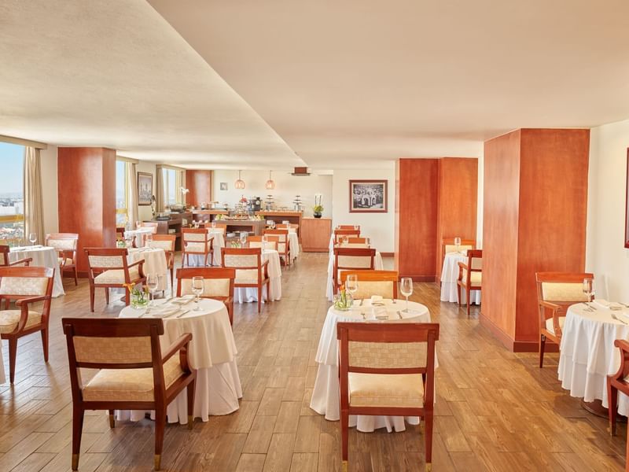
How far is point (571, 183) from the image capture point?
213 inches

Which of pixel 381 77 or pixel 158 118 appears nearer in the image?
pixel 381 77

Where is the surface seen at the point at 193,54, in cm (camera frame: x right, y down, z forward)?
(-87, -131, 354)

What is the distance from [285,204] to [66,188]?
32.4ft

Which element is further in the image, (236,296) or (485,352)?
(236,296)

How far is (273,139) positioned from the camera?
27.8ft

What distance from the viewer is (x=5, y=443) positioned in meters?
3.29

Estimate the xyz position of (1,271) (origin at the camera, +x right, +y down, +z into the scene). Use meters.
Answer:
(-3.18, 0.36, 4.96)

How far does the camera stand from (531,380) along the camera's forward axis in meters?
4.60

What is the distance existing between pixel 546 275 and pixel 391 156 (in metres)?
5.32

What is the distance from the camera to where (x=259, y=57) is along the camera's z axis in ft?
9.52

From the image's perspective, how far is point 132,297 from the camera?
12.7 ft

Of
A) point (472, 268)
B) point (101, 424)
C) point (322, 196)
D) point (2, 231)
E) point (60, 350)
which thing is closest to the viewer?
point (101, 424)

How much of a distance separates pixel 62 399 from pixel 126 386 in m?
1.55

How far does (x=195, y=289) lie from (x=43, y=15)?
83.6 inches

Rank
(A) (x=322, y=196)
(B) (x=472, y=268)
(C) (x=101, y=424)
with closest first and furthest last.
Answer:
(C) (x=101, y=424), (B) (x=472, y=268), (A) (x=322, y=196)

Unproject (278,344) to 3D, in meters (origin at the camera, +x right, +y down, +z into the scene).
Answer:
(-0.41, 1.25, 5.66)

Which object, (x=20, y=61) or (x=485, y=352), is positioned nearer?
(x=20, y=61)

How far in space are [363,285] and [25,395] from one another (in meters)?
3.07

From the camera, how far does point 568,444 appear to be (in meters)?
3.36

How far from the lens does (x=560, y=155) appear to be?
17.7 feet

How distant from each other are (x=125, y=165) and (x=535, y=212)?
11.2 m

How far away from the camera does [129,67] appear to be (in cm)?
386
